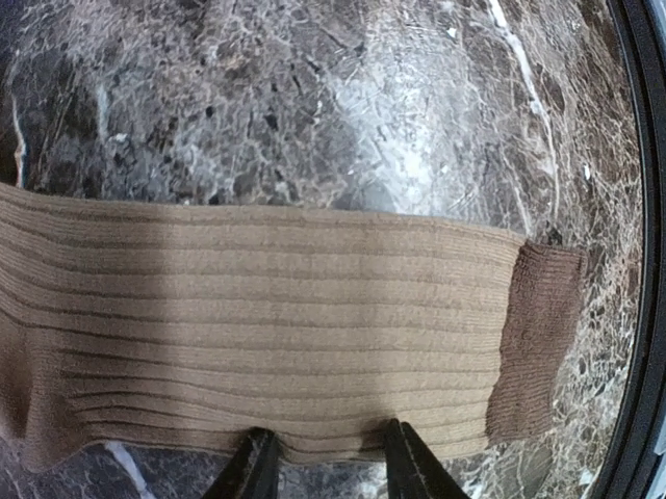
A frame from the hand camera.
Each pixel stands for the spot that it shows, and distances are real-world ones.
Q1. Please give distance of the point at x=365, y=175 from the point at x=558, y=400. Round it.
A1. 11 centimeters

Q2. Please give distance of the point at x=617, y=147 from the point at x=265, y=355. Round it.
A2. 15 centimeters

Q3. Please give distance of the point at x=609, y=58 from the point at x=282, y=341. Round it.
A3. 18 centimeters

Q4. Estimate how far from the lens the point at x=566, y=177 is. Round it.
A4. 10 centimeters

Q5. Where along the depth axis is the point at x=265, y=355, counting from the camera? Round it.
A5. 9 centimeters

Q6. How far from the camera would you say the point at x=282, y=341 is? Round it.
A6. 9 centimeters

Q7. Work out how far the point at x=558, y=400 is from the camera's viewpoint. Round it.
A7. 11 centimeters

